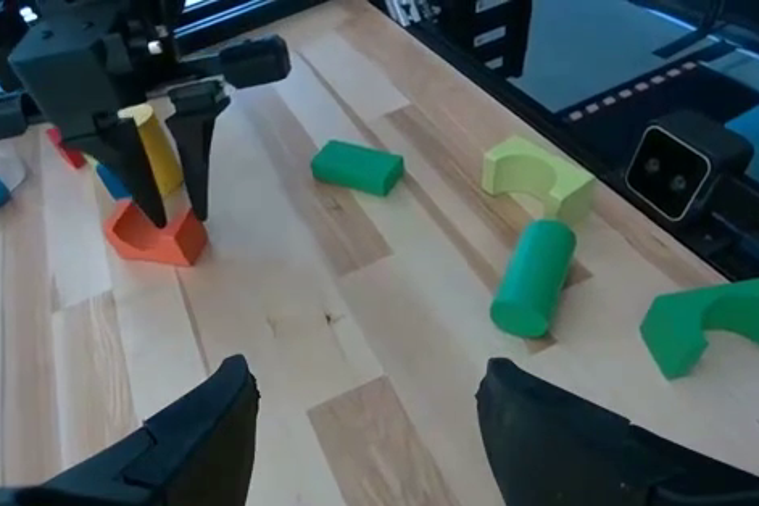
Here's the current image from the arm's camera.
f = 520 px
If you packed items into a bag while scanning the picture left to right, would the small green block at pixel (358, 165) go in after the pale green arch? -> No.
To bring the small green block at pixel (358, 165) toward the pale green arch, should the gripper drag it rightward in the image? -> Yes.
